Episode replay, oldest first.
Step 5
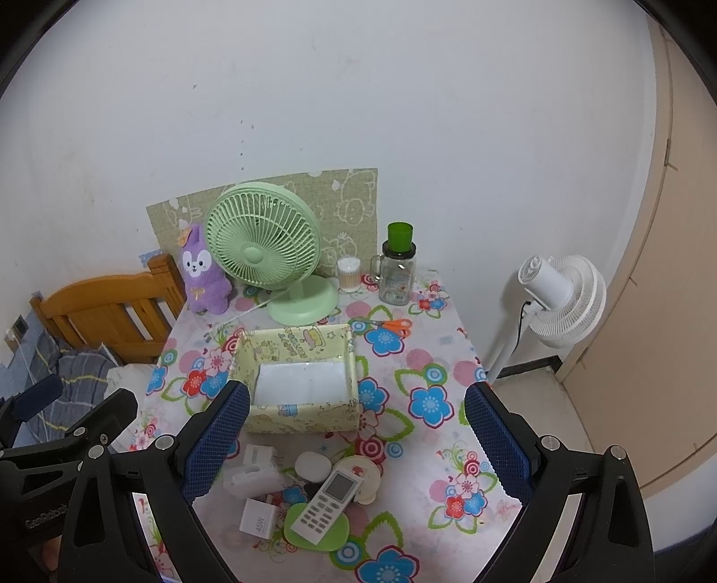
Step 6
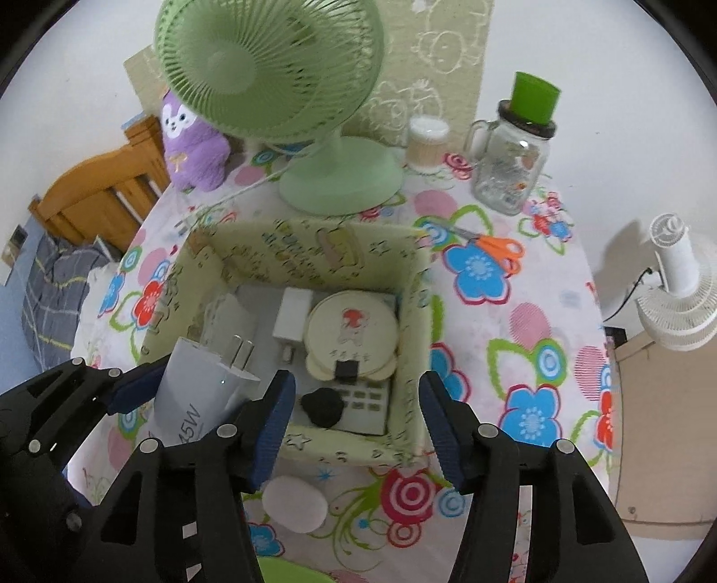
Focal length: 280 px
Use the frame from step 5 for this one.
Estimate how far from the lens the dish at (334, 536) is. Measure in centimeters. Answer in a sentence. Relative to the camera, the dish at (334, 536) sits at a depth of 28.2 centimeters.
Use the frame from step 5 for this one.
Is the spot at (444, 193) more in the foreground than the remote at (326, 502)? no
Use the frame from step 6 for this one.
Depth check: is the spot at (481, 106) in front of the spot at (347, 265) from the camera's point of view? no
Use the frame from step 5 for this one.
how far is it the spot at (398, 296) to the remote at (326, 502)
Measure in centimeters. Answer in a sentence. The distance from the spot at (398, 296) to the remote at (326, 502) is 44.7 centimeters.
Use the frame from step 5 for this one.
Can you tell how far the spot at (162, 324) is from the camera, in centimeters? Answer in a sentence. The distance between the camera and the spot at (162, 324) comes out to 75.2 centimeters.
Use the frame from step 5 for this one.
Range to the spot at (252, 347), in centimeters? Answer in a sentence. The spot at (252, 347) lies at roughly 47.2 centimeters from the camera.
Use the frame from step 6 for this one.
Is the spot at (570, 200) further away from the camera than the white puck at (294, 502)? yes
